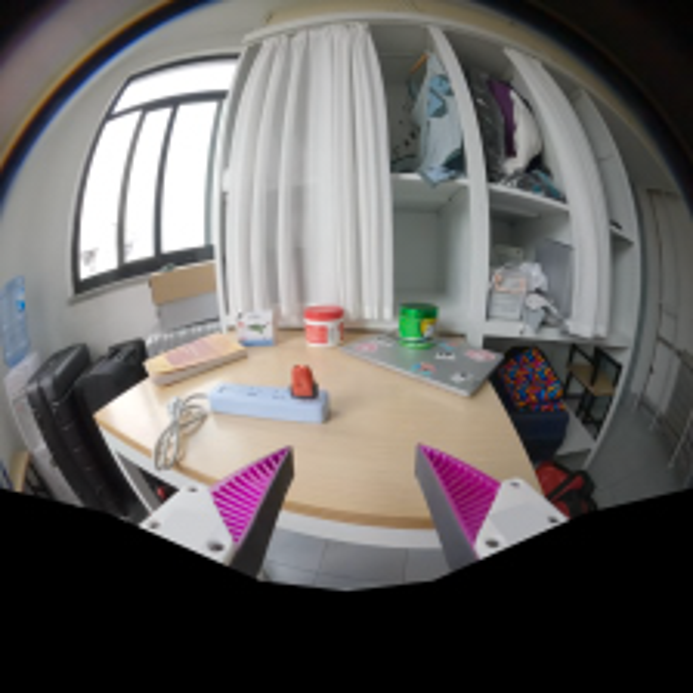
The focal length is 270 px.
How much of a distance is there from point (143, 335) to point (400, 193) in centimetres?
130.1

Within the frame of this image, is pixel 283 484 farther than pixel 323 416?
No

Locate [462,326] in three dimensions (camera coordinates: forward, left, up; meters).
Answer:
(0.717, -0.327, 0.055)

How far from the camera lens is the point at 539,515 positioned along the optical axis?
6.0cm

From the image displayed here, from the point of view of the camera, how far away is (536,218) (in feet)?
2.594

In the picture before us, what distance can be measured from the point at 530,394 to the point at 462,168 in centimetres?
74.8

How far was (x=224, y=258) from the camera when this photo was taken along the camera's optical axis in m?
0.780

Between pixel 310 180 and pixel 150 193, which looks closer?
pixel 310 180

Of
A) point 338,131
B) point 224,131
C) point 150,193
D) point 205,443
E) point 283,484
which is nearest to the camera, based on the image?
point 283,484

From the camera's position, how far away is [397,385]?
1.536 ft

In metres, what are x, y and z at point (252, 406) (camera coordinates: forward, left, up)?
(0.371, 0.138, -0.089)

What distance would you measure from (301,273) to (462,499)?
720mm

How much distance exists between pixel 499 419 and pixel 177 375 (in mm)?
601

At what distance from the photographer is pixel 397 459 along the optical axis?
0.961 feet

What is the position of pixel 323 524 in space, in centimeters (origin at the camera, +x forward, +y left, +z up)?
(23.9, 2.5, -18.8)

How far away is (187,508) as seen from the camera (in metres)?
0.073

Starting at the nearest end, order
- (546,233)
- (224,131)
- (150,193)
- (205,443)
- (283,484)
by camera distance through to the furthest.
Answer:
1. (283,484)
2. (205,443)
3. (224,131)
4. (546,233)
5. (150,193)

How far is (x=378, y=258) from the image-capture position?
0.652 meters

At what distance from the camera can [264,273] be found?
2.321 feet

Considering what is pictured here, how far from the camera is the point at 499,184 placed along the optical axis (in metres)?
0.631

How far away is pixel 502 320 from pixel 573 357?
1044 mm

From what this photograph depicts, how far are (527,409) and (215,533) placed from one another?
0.925 metres

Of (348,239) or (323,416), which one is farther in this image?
(348,239)
